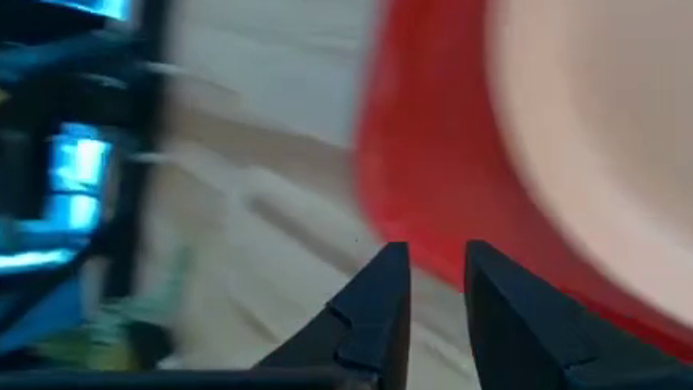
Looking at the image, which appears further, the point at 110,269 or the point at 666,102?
the point at 110,269

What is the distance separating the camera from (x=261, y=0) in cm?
47.0

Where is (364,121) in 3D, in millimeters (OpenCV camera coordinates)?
(13, -49, 340)

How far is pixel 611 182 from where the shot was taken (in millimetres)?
238

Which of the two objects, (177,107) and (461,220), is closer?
(461,220)

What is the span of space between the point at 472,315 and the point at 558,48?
204 mm

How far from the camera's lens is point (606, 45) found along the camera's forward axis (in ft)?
0.778

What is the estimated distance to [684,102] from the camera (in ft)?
0.697

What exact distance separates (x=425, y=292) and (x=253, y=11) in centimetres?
30.7

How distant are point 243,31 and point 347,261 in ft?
0.820

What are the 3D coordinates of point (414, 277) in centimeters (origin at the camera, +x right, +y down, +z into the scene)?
(4.5, 5.4, 33.7)

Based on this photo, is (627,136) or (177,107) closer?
(627,136)

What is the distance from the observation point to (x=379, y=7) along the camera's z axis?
357 millimetres

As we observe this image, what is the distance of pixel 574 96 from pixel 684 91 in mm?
51

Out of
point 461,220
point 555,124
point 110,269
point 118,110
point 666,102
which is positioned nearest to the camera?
point 666,102

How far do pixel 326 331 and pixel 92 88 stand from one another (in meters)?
0.627

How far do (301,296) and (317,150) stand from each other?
12.0 cm

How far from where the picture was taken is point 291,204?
1.436 ft

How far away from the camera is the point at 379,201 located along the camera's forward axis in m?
0.338

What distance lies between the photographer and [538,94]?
0.260 metres

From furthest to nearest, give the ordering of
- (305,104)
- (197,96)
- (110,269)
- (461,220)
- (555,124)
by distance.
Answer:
(110,269) → (197,96) → (305,104) → (461,220) → (555,124)

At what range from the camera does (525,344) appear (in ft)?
0.232

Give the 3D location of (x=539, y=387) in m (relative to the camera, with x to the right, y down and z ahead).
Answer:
(0.025, 0.025, 0.067)
